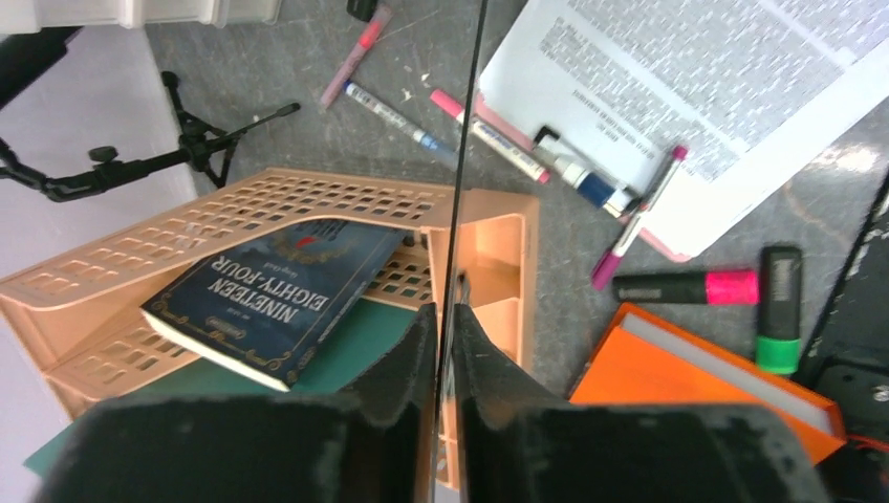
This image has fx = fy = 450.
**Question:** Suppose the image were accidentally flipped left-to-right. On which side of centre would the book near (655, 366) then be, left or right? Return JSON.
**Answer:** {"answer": "left"}

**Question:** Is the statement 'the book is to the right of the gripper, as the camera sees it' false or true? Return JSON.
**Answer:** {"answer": "true"}

